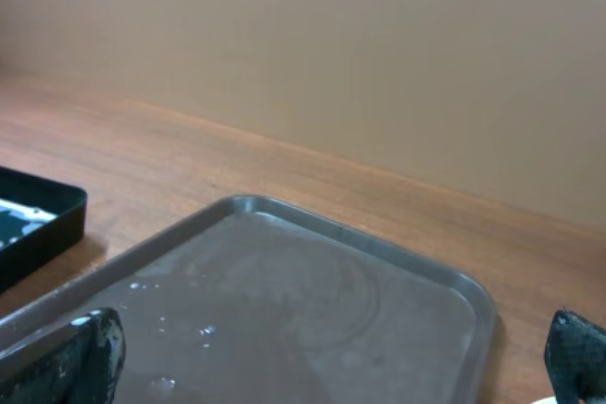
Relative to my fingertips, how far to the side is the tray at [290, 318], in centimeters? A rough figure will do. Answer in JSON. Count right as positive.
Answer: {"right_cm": -4}
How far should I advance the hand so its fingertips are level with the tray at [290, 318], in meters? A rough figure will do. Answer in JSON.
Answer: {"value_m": 0.20}
